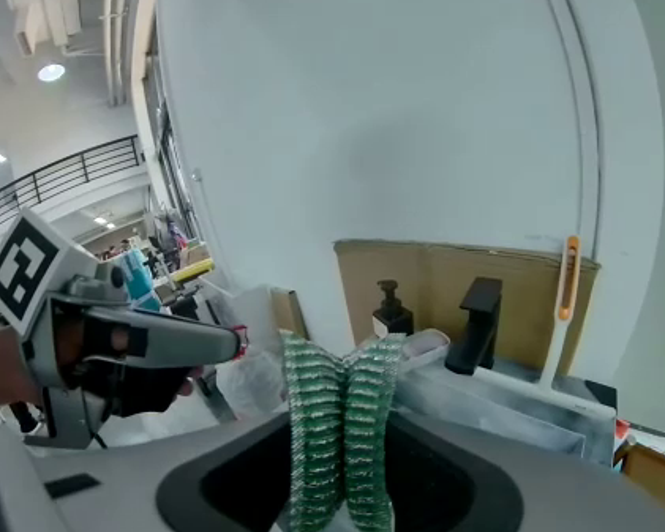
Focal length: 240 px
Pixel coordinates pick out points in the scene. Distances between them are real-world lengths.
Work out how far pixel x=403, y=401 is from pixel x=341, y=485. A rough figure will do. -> around 454 mm
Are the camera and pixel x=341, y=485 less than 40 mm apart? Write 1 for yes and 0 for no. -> 0
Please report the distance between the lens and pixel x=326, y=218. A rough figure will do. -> around 718 mm
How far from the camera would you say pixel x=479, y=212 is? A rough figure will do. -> around 390 mm
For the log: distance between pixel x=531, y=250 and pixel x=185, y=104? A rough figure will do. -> around 2143 mm
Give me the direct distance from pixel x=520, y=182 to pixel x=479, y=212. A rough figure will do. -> around 89 mm
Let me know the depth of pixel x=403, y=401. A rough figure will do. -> around 460 mm
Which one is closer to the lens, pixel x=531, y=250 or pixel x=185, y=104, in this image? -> pixel x=531, y=250
